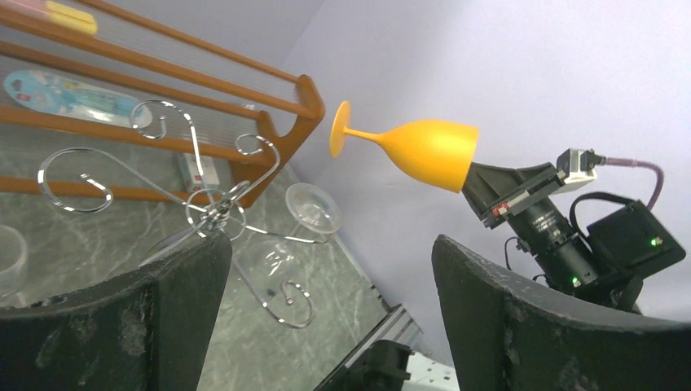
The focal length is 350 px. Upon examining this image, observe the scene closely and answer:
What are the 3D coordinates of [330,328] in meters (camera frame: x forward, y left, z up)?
(0.727, 0.029, -0.271)

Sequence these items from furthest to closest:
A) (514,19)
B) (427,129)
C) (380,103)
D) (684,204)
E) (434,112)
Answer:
(380,103) > (434,112) > (514,19) > (684,204) > (427,129)

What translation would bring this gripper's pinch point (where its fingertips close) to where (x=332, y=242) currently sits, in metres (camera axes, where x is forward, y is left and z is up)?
(0.744, 0.026, -0.096)

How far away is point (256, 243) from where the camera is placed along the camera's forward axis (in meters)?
0.733

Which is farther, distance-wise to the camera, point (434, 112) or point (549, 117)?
point (434, 112)

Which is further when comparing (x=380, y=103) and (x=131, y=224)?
(x=380, y=103)

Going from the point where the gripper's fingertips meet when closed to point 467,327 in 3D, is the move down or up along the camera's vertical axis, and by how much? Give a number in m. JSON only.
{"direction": "down", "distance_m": 0.022}

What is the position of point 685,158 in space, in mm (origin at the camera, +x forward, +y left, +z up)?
(561, -550, 63)

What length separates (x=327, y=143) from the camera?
0.937m

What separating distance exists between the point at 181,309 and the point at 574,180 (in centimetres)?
44.8

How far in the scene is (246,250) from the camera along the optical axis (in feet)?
2.319

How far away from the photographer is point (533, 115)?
0.664 meters

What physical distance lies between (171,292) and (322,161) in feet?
2.849

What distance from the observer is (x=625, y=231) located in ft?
1.201

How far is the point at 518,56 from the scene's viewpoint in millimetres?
661

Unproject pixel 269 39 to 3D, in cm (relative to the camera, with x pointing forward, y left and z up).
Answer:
(86.7, 18.6, 39.2)

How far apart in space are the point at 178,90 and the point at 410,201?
53.9cm

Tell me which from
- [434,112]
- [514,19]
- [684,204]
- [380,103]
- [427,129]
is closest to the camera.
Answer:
[427,129]

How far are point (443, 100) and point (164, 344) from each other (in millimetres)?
749

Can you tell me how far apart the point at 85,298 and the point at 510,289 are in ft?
0.329

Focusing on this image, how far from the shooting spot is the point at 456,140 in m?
0.402

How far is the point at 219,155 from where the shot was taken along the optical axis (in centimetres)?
60.3

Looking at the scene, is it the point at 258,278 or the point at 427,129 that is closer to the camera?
the point at 427,129

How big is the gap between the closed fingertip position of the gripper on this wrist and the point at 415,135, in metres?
0.297

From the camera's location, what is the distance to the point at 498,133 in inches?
27.72

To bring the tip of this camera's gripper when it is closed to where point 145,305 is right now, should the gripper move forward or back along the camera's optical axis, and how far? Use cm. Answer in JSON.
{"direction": "back", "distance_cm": 6.3}

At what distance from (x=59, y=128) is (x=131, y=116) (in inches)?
3.67
